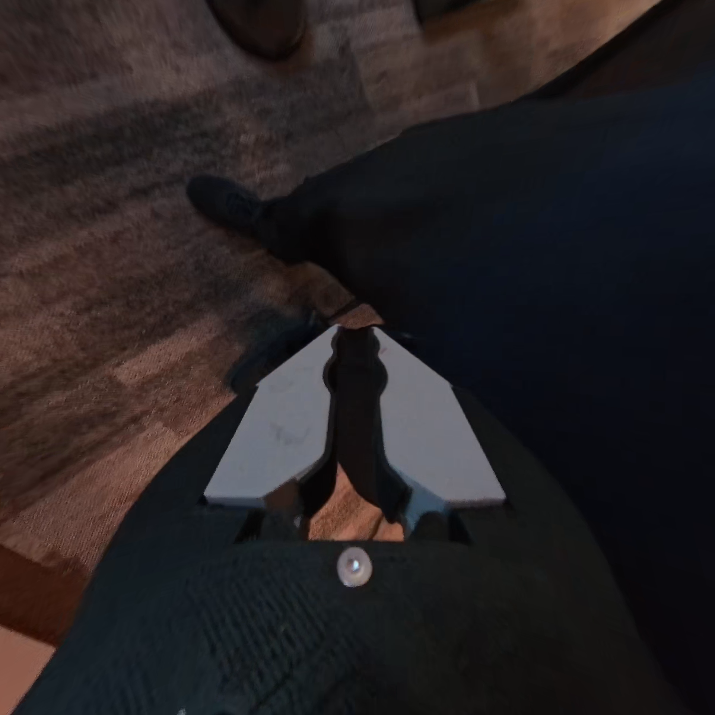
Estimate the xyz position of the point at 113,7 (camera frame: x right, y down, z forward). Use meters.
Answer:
(-0.492, -0.705, 0.604)

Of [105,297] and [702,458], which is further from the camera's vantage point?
[105,297]

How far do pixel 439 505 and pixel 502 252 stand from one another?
0.142 meters

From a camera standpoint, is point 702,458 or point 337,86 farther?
point 337,86

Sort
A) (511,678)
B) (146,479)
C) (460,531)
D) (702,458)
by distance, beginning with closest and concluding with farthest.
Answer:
(511,678), (460,531), (702,458), (146,479)

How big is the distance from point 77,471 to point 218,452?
0.963 meters

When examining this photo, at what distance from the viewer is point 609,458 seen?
4.54 inches

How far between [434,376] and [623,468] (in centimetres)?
8.3

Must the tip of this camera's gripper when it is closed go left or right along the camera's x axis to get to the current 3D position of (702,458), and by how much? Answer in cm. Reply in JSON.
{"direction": "right", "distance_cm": 11.5}

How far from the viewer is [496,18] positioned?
1.104 metres

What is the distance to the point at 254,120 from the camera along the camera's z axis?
774 mm

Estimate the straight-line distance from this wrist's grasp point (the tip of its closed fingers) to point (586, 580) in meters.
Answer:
0.121

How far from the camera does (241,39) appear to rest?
70.9cm

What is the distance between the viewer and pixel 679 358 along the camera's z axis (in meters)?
0.105

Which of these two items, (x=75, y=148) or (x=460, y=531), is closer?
(x=460, y=531)

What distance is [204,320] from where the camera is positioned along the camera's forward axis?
0.809 m

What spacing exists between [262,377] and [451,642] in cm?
87.0

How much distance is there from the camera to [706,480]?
0.099 m

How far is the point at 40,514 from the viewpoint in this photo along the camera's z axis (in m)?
0.715

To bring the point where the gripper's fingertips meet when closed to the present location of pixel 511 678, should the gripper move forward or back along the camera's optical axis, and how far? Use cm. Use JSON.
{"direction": "back", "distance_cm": 11.3}

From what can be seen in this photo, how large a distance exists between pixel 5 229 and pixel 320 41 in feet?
2.884

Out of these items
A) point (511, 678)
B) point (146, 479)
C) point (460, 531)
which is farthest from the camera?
point (146, 479)

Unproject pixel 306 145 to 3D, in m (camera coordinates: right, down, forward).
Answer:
(-0.145, -0.603, 0.851)

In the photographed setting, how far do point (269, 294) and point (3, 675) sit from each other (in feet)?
2.741

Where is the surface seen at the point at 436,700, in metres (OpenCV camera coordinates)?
(0.010, 0.043, 0.038)

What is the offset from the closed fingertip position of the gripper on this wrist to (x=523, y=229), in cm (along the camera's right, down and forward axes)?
(8.6, -5.1, 0.2)

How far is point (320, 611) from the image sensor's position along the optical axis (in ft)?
0.147
